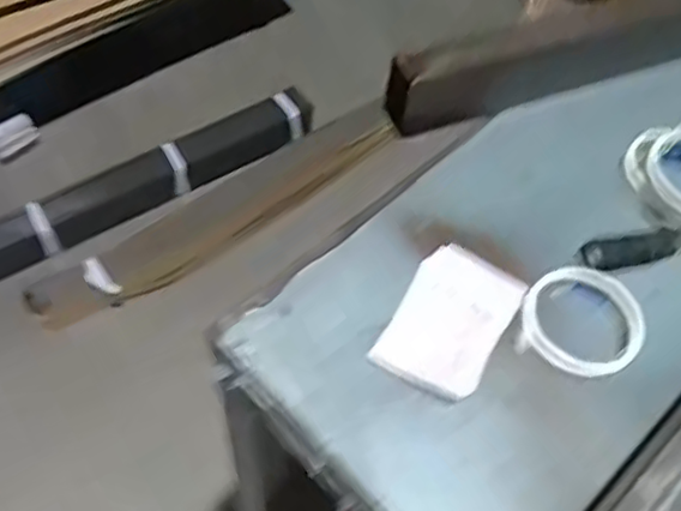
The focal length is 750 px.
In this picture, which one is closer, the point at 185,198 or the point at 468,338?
the point at 468,338

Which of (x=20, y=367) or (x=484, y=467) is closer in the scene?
(x=484, y=467)

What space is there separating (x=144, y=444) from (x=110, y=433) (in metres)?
0.081

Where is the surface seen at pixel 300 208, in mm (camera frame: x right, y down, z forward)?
(-92, -108, 1711)

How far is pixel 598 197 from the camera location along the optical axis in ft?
2.250

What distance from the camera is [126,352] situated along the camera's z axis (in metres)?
1.579

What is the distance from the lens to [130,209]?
166.1cm

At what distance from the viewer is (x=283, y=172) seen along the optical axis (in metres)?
1.754

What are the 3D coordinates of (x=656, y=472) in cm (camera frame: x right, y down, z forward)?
(19.9, 13.7, 48.1)

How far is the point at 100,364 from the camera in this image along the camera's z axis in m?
1.573

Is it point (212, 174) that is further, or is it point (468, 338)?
point (212, 174)

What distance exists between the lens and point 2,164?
1.783m

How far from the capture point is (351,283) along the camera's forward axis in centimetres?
63.4

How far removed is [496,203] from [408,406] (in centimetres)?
20.5

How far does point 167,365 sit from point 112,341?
0.417 feet

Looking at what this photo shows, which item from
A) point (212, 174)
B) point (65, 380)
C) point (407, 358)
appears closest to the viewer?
point (407, 358)

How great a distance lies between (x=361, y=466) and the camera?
553 mm

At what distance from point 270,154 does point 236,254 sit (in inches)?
10.95

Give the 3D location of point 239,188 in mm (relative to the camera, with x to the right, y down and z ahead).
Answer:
(-232, -152, 1709)

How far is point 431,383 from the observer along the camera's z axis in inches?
23.17

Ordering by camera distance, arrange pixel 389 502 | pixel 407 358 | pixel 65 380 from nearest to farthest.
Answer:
pixel 389 502 < pixel 407 358 < pixel 65 380

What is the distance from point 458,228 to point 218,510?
889 millimetres

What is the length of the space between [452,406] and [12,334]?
1.277 metres
